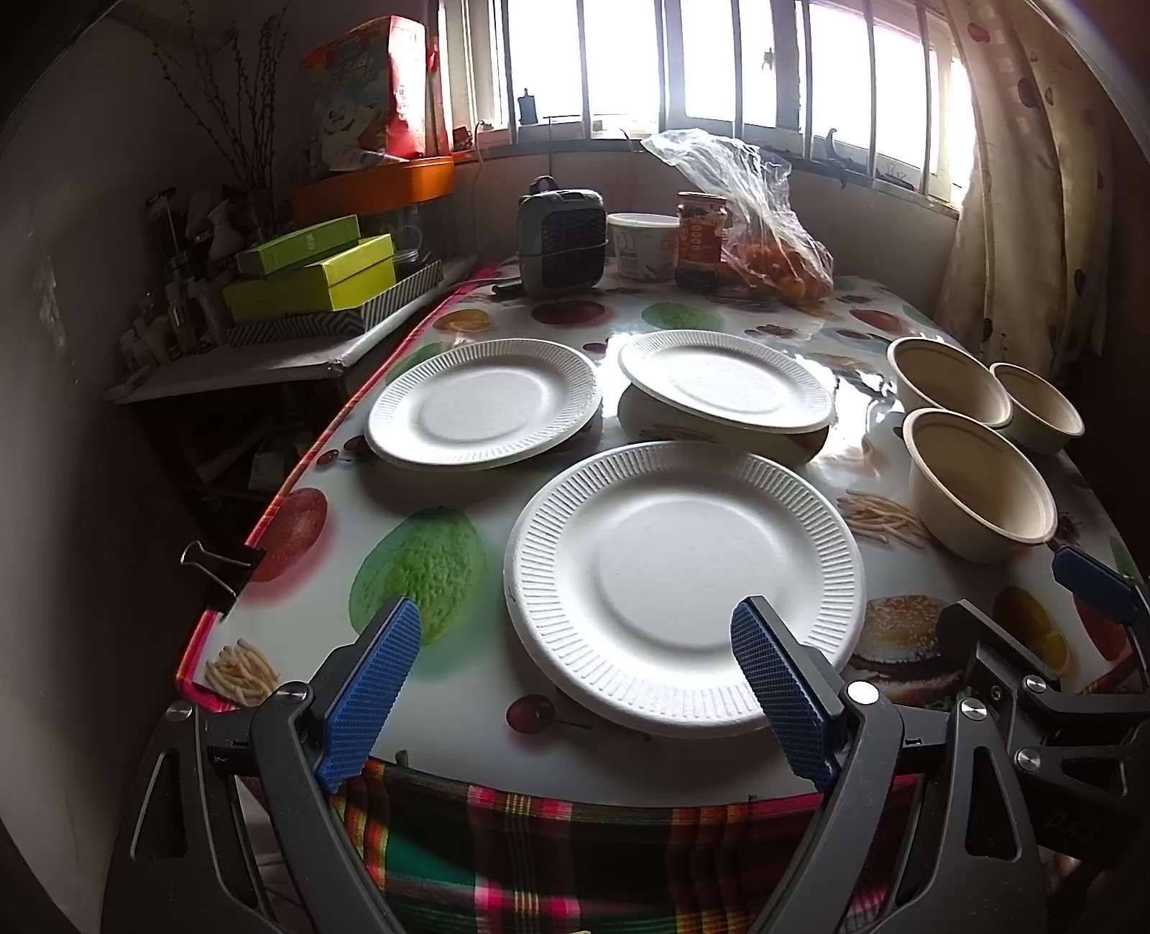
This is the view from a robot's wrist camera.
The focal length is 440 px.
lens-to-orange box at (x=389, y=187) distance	21.6 in
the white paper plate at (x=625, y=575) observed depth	8.1 in
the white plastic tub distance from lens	20.9 in
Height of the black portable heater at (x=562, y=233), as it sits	5.0 in
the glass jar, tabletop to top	4.9 in
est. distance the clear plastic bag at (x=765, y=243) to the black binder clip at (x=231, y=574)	26.7 in
